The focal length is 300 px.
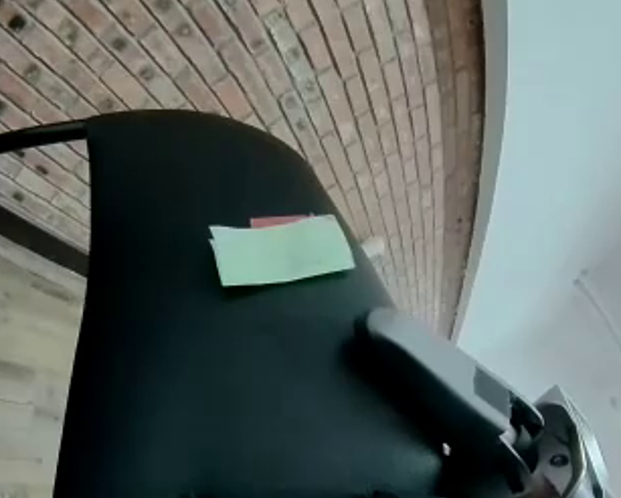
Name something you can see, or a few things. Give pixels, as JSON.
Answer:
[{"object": "green note", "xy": [280, 250]}]

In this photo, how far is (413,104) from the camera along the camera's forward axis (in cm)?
91.1

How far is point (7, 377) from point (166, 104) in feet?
2.33

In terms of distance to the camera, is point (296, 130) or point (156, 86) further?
point (296, 130)

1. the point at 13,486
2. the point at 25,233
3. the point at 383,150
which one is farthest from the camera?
the point at 383,150

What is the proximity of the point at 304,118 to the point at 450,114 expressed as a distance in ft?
1.59

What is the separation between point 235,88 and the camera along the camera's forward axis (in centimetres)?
71.4

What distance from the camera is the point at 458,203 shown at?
131.6cm

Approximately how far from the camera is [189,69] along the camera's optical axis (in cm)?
64.3

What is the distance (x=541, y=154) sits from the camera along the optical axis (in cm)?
102.0

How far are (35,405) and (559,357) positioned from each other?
4167 millimetres

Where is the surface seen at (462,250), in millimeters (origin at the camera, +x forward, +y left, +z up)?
(1616, -815, 25)

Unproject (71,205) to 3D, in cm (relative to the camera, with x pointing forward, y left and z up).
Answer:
(71.2, 62.7, 15.6)

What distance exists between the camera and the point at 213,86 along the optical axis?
0.69 meters

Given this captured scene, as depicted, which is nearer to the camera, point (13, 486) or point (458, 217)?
point (13, 486)

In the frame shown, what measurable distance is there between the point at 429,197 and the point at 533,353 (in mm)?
3026

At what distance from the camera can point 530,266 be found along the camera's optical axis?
5.715ft

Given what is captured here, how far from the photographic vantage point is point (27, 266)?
26.04 inches
